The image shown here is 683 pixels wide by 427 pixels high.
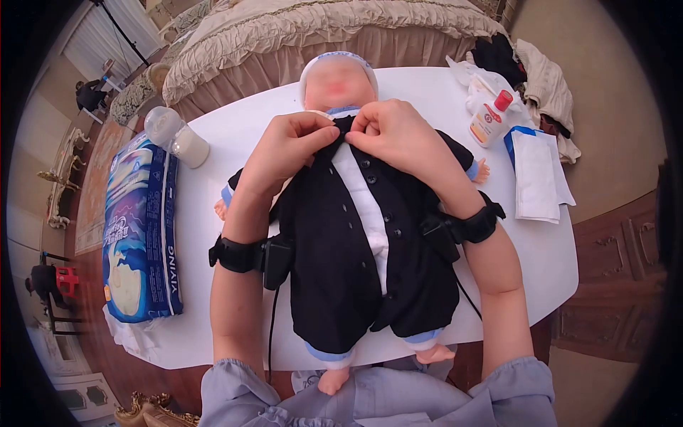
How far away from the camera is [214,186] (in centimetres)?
36.6

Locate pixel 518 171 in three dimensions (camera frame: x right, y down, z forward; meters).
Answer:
(0.310, -0.077, 0.284)

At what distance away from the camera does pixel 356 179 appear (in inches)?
9.33

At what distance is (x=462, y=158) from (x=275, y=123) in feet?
0.90

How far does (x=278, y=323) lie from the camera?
0.31 m

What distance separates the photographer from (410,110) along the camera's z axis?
192mm

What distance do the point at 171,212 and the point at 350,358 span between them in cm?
40.5

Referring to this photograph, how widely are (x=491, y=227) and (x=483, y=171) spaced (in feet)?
0.53

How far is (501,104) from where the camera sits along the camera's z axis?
23.9cm

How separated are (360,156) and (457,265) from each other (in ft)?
0.73

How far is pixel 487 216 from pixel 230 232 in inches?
10.49

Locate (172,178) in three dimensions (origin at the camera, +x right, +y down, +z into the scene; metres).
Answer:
(-0.353, -0.076, 0.347)

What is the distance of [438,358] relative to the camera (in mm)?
238

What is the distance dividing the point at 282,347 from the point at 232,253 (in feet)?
0.65

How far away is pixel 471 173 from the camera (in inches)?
11.54

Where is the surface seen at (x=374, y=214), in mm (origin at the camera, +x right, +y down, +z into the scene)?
(34, 0, 229)

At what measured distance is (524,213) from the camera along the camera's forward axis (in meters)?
0.27

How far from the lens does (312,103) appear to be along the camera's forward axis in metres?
0.28
